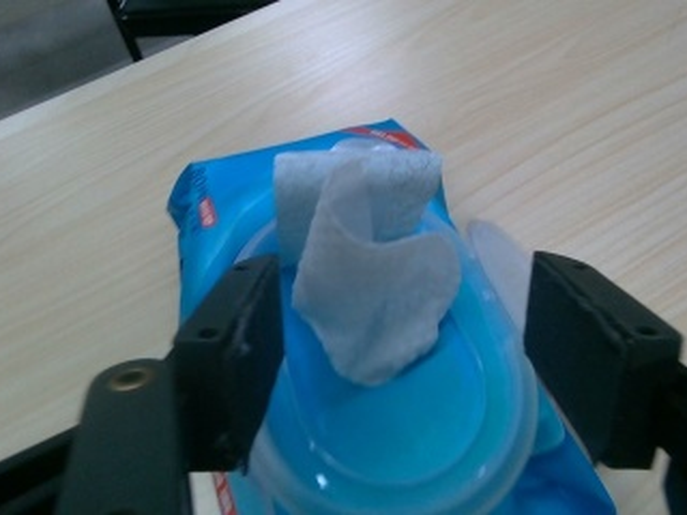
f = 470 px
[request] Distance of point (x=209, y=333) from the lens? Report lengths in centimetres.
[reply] 7.1
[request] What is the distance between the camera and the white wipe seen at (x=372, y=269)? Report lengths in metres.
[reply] 0.112
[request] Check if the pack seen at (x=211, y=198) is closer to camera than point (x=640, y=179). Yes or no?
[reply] yes
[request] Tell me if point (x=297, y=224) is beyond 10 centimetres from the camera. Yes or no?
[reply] yes
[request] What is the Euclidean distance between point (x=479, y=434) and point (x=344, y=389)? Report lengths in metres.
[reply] 0.035
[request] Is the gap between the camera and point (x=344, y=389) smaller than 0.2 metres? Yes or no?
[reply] yes
